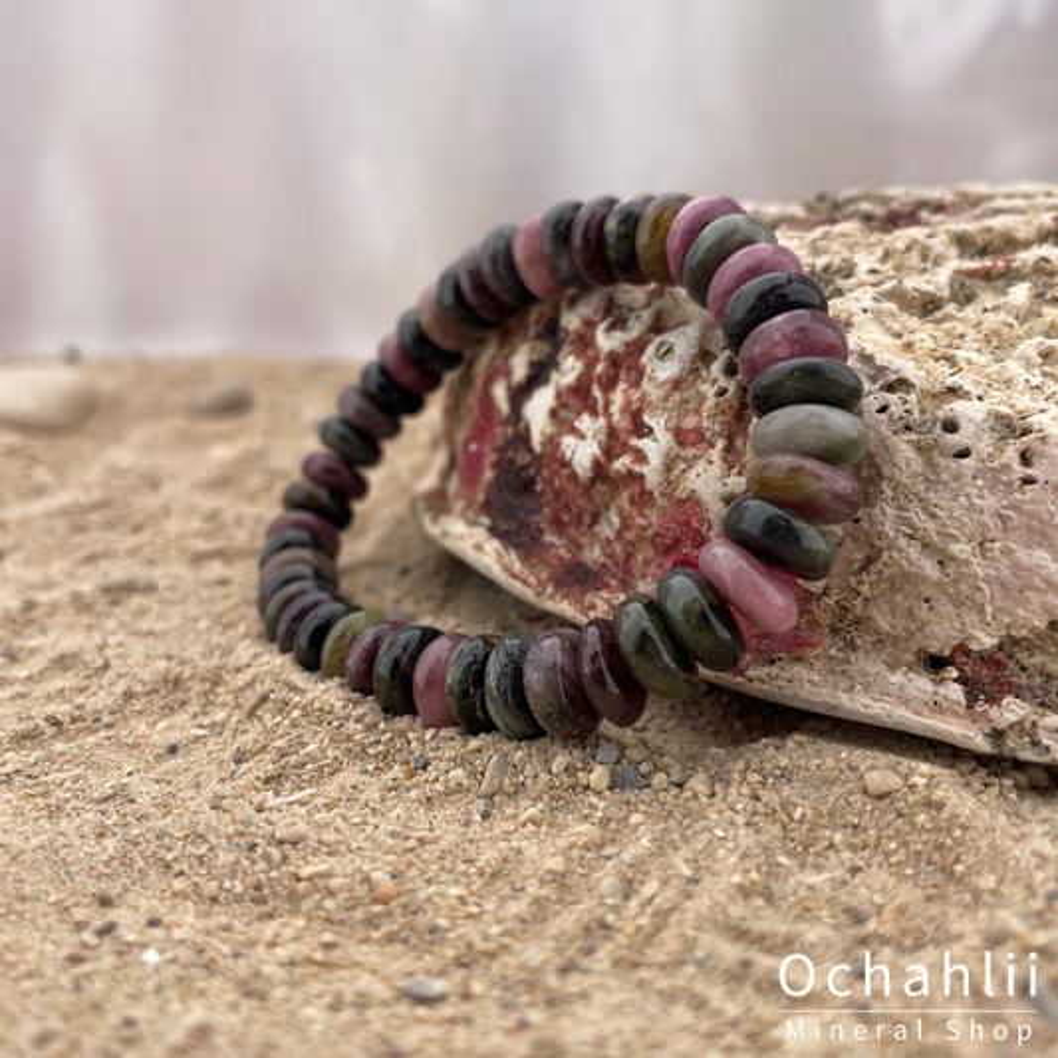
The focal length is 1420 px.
### the beaded bracelet at (681,600) how wide
5.6 cm

### How far is the pink bead at (791,342) away from the green bead at (810,433)?
0.9 cm

### What's the z-distance of the pink bead at (791,342) from the camera?
12.3 cm

